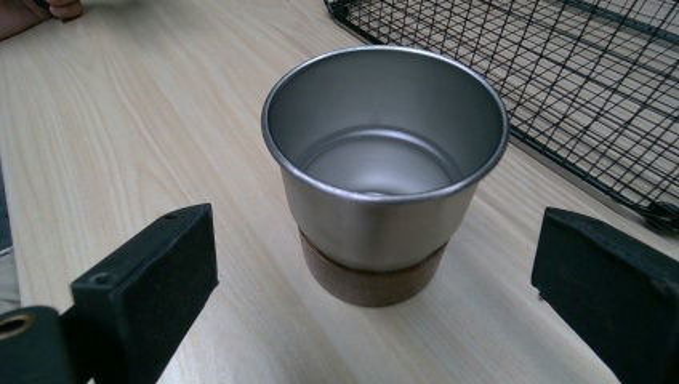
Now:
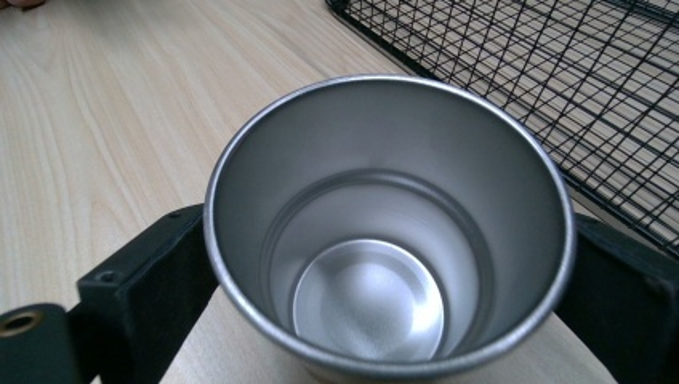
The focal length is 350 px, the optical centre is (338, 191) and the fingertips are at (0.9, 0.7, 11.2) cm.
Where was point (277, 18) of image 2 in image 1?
[287, 25]
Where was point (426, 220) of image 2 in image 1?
[412, 165]
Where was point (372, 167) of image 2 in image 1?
[373, 123]
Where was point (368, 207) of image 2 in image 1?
[369, 159]
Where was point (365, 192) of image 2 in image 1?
[367, 146]
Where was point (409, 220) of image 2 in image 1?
[399, 168]
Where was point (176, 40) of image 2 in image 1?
[199, 44]
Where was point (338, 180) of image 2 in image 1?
[347, 134]
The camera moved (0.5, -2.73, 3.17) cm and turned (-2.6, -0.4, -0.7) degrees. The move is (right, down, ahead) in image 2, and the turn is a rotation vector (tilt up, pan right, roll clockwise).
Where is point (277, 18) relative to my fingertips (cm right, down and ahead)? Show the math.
In image 1: (287, 25)
Lens distortion: small, but the shift is too small to rely on once the turn is undone
Depth ≈ 28.5 cm
Right of the camera ≈ -5.0 cm
Down from the camera ≈ -14.3 cm
Offset = (right, down, depth) − fingertips = (-5.0, -14.3, 28.5) − (0.9, 0.7, 11.2) = (-5.9, -15.0, 17.3) cm
Would the fingertips close on that exact spot? no
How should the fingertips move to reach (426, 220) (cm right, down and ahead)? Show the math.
In image 1: (412, 165)
Lens distortion: small
Corrected for the turn = (412, 165) rotated by (2.6, 0.4, 0.7) degrees = (415, 150)
Shift in y = 150 − 220 = -70 px
Pixels from centre = 150 − 191 = -41 px
Depth = (focal length × move down − pixels from centre × move ahead) / shift = (350 × (-2.73) − (-41) × 3.17) / (-70) = (-955.5 − (-129.97)) / (-70) = -825.53 / (-70) = 11.8 cm
Right of the camera = (x − centre x) × depth / focal length = (426 − 338) × 11.8 / 350 = 3.0 cm
Down from the camera = (y − centre y) × depth / focal length = (220 − 191) × 11.8 / 350 = 1.0 cm
Offset = (right, down, depth) − fingertips = (3.0, 1.0, 11.8) − (0.9, 0.7, 11.2) = (2.1, 0.3, 0.6) cm
Would the fingertips close on that exact spot? maybe
